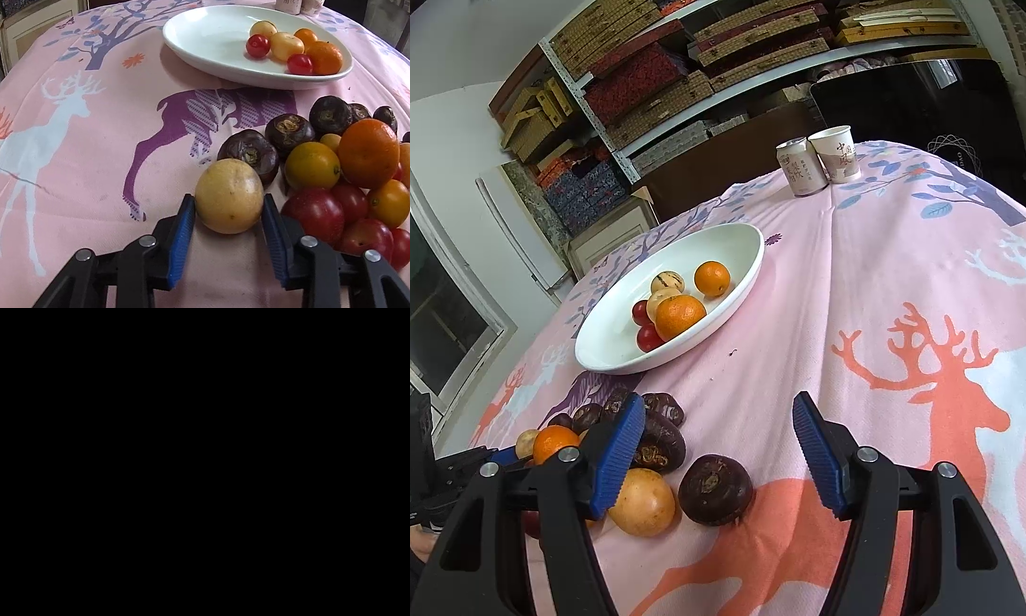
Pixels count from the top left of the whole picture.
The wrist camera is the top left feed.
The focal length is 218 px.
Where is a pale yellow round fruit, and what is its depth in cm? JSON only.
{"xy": [229, 196], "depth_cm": 10.2}
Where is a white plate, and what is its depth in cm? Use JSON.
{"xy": [202, 38], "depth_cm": 28.1}
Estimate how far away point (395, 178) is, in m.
0.13
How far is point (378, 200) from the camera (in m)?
0.11
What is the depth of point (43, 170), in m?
0.13
